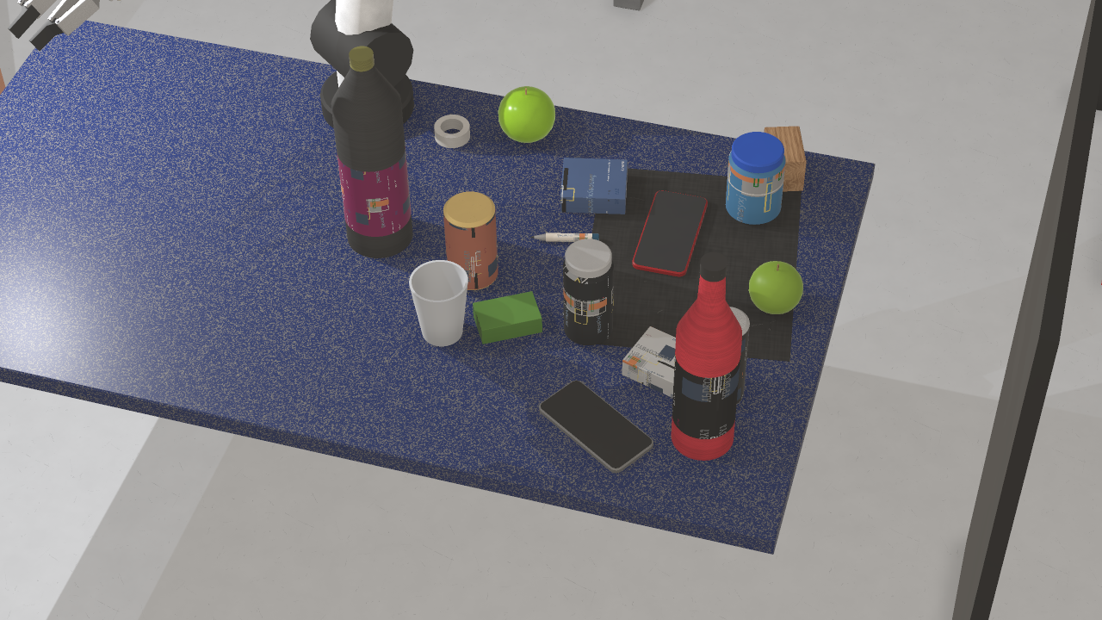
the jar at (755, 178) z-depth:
260 cm
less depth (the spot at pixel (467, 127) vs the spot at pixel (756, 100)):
the spot at pixel (467, 127)
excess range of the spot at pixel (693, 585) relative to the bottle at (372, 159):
73 cm
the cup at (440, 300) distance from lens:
245 cm
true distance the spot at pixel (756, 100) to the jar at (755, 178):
149 cm
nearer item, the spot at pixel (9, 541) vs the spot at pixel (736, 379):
the spot at pixel (736, 379)
